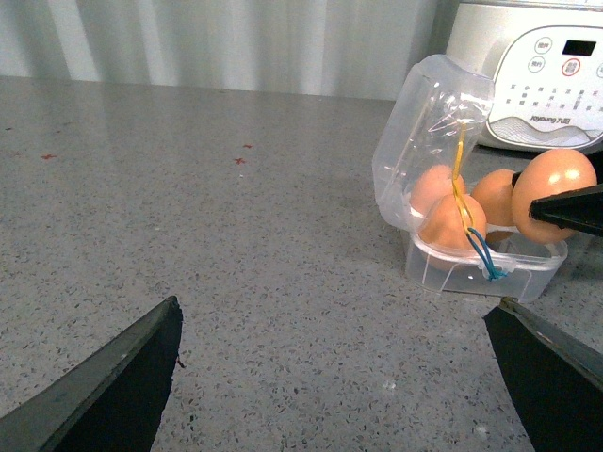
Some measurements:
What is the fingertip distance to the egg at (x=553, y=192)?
0.192m
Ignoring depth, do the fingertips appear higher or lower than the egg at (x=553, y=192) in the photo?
lower
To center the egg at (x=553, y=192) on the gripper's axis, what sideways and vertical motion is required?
right by 0.142m and down by 0.022m
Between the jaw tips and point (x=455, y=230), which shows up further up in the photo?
point (x=455, y=230)
